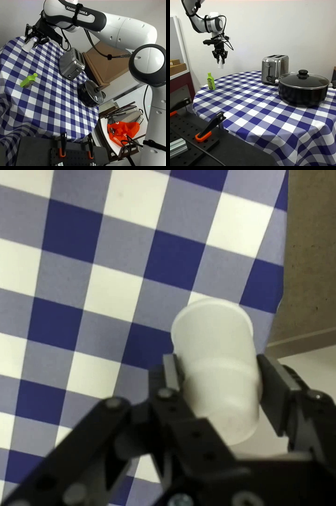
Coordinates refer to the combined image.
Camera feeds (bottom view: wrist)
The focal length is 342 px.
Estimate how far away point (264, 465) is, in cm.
9.4
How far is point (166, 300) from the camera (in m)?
0.294
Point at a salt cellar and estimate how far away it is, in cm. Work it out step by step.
Location: (218, 349)
Opposite edges: (182, 377), (257, 364)
Apparent size = sqrt((257 - 182)^2 + (377 - 364)^2) = 76 px
True size: about 3.4 cm
Depth = focal length * true size / apparent size = 342 * 3.4 / 76 = 15.3 cm
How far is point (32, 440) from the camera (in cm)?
34.1
